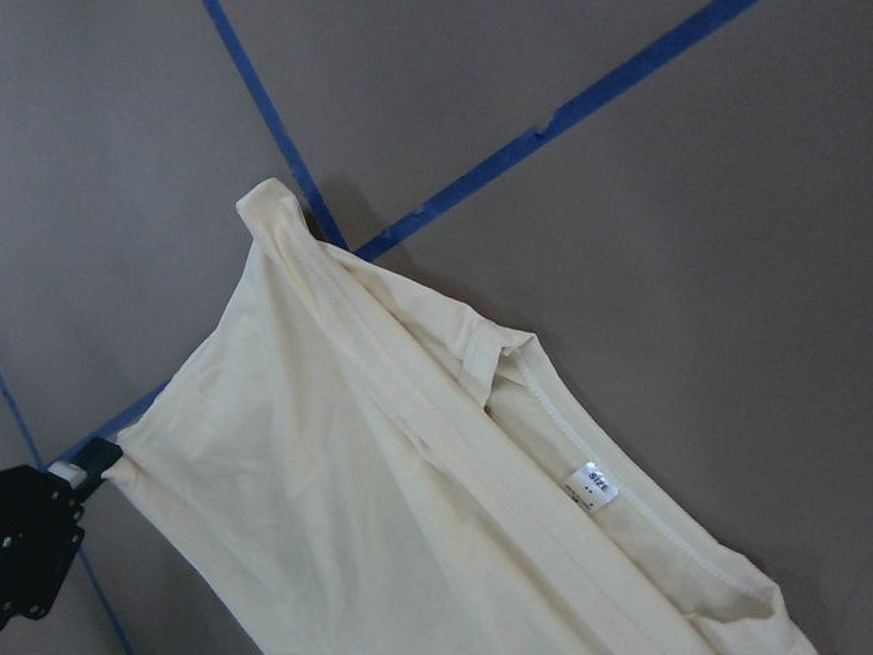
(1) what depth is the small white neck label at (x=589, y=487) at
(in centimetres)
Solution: 30.1 centimetres
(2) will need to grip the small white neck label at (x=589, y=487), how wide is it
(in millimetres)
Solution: 20 millimetres
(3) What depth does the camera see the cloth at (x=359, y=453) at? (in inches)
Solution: 13.9 inches
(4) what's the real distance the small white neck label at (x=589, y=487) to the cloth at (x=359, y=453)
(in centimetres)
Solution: 12.8 centimetres
